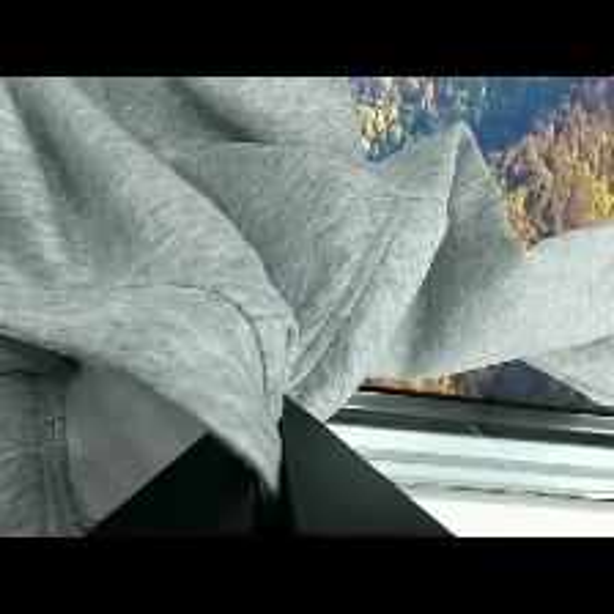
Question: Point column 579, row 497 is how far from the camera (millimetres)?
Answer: 422 millimetres or so.

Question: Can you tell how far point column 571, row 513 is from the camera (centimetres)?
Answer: About 42.4 centimetres from the camera.

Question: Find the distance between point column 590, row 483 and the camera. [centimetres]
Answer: It's about 41.8 centimetres away.

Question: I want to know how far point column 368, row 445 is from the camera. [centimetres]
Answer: About 39.2 centimetres from the camera.

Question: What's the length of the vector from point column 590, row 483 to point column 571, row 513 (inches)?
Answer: Straight line: 1.0 inches.

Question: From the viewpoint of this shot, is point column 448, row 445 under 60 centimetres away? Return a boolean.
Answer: True

